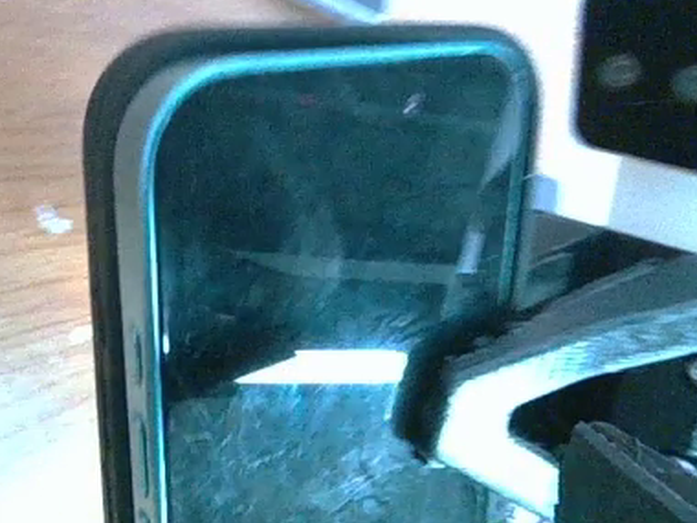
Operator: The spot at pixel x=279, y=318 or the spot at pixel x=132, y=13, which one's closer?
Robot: The spot at pixel x=279, y=318.
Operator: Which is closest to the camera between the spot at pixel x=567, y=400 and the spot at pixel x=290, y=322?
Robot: The spot at pixel x=290, y=322.
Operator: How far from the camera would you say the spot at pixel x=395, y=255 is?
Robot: Approx. 10.7 cm.
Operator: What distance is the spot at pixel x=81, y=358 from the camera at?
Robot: Approx. 18.0 cm.
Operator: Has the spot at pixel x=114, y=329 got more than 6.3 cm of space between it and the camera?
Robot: Yes.
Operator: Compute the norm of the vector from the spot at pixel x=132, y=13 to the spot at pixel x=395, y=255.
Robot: Approx. 11.5 cm.
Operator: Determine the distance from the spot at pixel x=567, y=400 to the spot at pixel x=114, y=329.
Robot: Approx. 11.9 cm.
